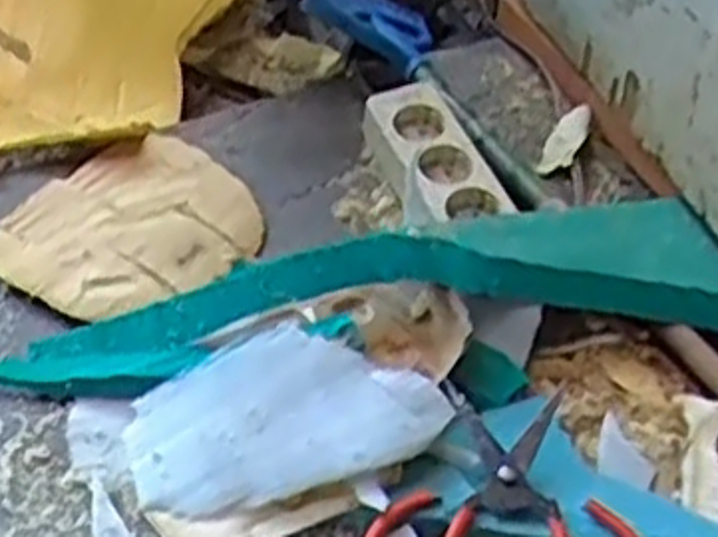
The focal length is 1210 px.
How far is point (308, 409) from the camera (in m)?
0.712
